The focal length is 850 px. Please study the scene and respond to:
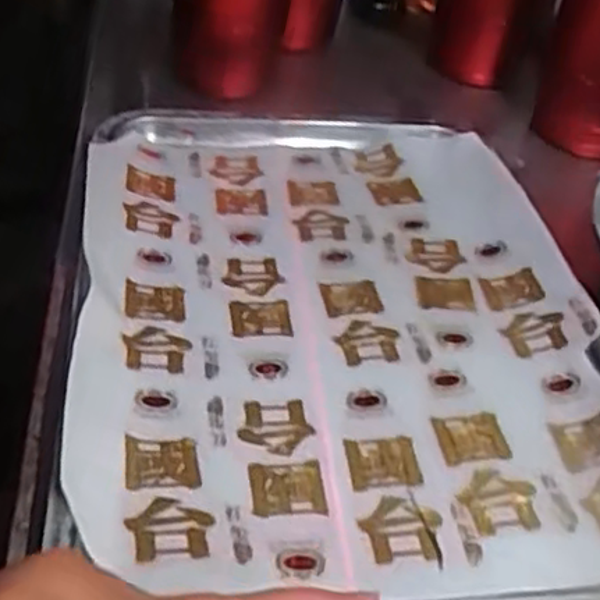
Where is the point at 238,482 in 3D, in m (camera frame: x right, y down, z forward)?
(-0.025, 0.074, 0.363)

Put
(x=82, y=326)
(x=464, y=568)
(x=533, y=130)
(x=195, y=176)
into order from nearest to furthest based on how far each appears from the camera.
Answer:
(x=464, y=568), (x=82, y=326), (x=195, y=176), (x=533, y=130)

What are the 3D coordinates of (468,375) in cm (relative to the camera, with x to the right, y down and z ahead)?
(8.2, 3.6, 42.3)

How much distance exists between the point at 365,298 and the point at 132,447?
0.508 feet

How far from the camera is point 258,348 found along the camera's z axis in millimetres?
424

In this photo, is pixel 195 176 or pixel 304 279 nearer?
pixel 304 279

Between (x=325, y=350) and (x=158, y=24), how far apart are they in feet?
1.547

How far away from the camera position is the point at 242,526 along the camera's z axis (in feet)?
1.142

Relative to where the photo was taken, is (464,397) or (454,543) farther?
(464,397)

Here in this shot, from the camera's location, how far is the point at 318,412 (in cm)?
40.1

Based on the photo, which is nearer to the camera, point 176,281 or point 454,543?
point 454,543

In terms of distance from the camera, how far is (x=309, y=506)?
1.184 ft

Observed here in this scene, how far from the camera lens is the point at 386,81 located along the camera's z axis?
2.297 feet

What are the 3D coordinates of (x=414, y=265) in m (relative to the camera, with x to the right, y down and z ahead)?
(0.065, -0.020, 0.486)

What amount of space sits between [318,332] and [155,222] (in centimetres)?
11.9

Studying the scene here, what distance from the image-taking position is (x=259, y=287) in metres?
0.458

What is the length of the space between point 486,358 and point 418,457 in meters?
0.075

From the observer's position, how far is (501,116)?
0.650 meters

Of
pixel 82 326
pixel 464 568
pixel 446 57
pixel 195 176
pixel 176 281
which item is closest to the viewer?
pixel 464 568

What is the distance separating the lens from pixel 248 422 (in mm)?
392

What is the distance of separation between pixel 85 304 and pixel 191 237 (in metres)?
0.097

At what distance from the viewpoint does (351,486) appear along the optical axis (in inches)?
14.56

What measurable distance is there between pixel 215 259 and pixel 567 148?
0.297 meters
